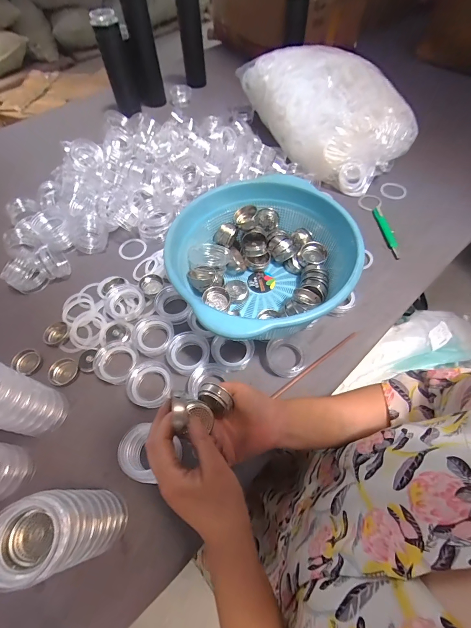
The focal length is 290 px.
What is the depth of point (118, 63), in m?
0.824
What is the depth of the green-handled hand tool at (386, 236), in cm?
63.1
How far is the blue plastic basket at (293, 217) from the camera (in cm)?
47.7
